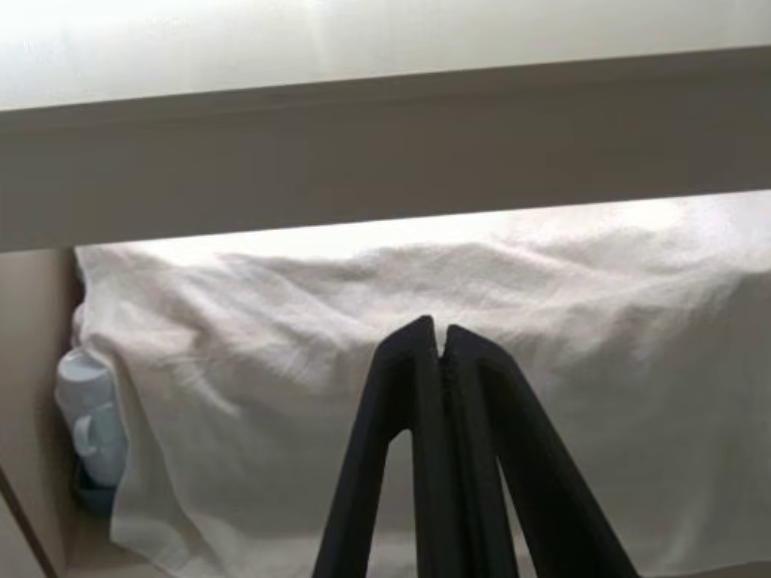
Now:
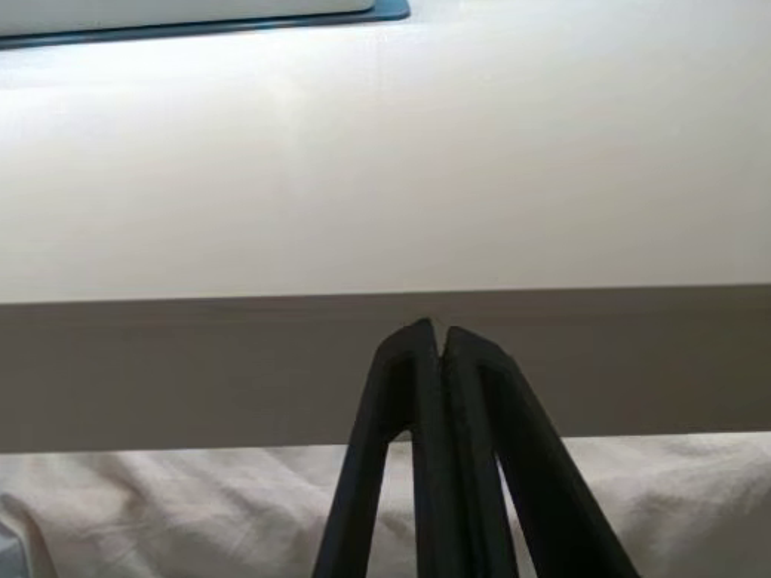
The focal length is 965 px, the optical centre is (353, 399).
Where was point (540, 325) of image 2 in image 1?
[509, 99]
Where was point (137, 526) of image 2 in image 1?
[204, 358]
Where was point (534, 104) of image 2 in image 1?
out of view
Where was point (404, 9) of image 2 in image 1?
out of view
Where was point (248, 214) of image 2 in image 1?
[286, 39]
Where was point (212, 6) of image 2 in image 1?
out of view
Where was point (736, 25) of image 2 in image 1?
out of view
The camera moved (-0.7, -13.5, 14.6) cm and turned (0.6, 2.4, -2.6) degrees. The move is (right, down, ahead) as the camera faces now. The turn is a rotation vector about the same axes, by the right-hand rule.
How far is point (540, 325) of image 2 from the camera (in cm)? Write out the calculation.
Same point in image 1: (509, 99)
Lens distortion: small
With the camera's turn undone = (509, 99) rotated by (-0.6, -2.4, 2.6) degrees = (480, 118)
Parallax in y = 118 - 325 = -207 px
Pixels from centre = 118 - 399 = -281 px
Depth = (focal length × move down - pixels from centre × move ahead) / parallax = (965 × (-13.5) - (-281) × 14.6) / (-207) = (-13027.5 - (-4102.6)) / (-207) = -8924.9 / (-207) = 43.1 cm
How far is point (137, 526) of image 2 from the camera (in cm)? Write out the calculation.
Same point in image 1: (204, 358)
Lens distortion: small
With the camera's turn undone = (204, 358) rotated by (-0.6, -2.4, 2.6) degrees = (164, 360)
Parallax in y = 360 - 526 = -166 px
Pixels from centre = 360 - 399 = -39 px
Depth = (focal length × move down - pixels from centre × move ahead) / parallax = (965 × (-13.5) - (-39) × 14.6) / (-166) = (-13027.5 - (-569.4)) / (-166) = -12458.1 / (-166) = 75.0 cm
